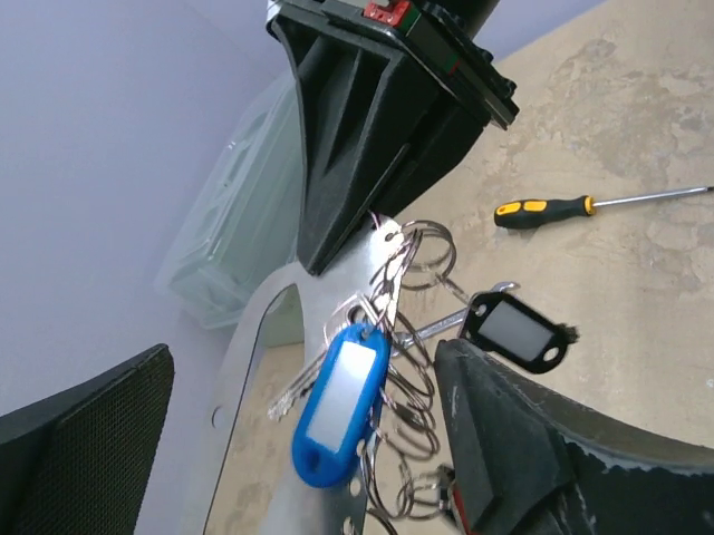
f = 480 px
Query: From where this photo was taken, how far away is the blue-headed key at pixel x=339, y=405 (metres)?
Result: 0.150 m
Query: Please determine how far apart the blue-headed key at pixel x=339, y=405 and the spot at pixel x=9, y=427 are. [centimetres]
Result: 9.1 cm
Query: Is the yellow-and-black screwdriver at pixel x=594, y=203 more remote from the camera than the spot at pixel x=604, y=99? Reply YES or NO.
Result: NO
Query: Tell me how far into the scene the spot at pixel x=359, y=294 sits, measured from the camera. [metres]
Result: 0.167 m
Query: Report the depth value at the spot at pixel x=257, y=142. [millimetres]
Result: 660 mm
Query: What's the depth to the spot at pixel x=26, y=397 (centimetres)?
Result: 58.5 cm
